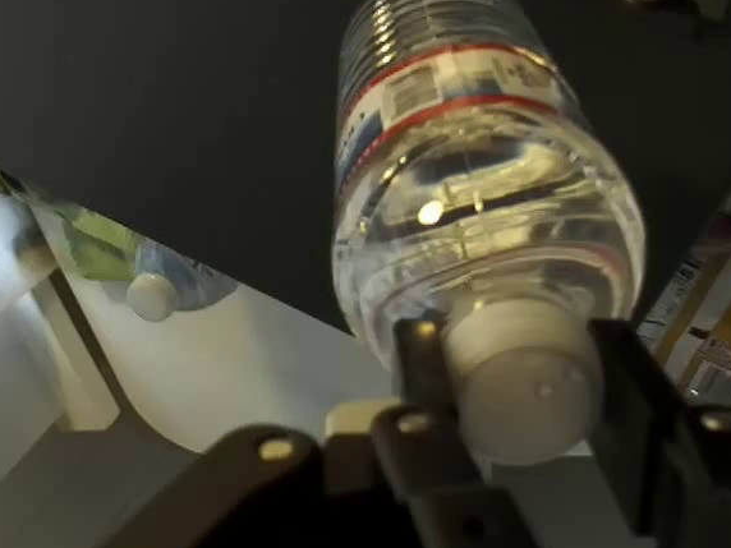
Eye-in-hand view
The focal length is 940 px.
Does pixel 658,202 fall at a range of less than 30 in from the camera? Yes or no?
yes
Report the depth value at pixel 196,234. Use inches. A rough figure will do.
19 in
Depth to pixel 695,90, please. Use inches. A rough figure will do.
14 in
